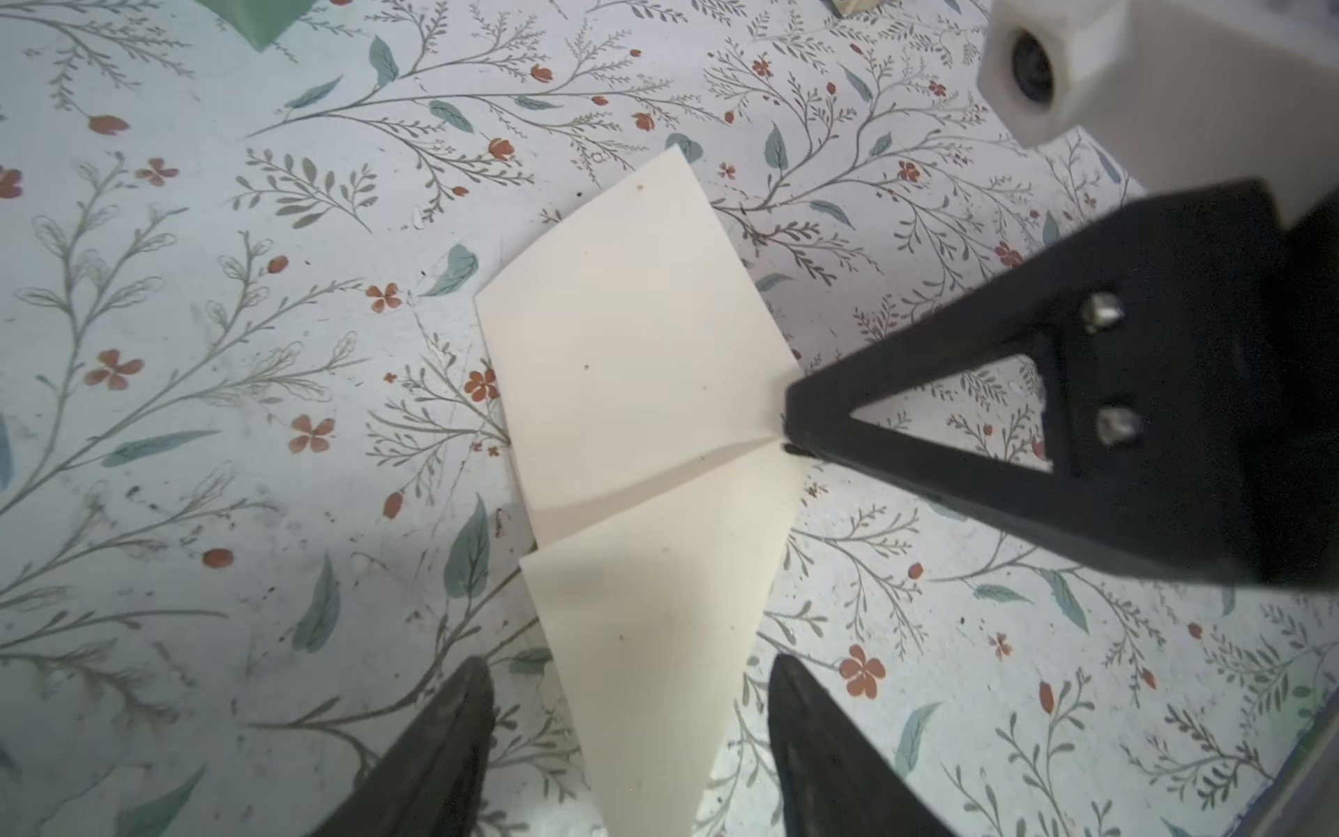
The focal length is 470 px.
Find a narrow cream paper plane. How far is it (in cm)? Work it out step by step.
Location: (639, 353)
Opposite edges: (530, 518), (805, 470)
Span in the image = √((805 − 530)² + (518 − 470)²) = 279 px
Physical span ≈ 9.0 cm
Distance = focal length × physical span / span in the image = 470 × 9.0 / 279 = 15.2 cm
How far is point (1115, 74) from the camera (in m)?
0.110
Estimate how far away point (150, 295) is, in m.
0.162
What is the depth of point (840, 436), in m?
0.119
